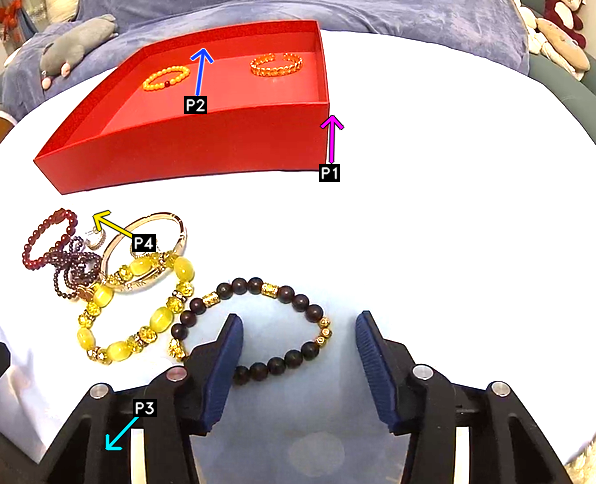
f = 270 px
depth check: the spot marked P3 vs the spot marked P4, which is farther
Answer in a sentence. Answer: In this photo, of the spot marked P3 and the spot marked P4, the more distant one is the spot marked P4.
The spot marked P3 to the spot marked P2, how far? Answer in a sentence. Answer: Between the spot marked P3 and the spot marked P2, the distance is 39.9 centimetres.
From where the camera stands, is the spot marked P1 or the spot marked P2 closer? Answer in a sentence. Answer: Between the spot marked P1 and the spot marked P2, the lens is nearest to the spot marked P1.
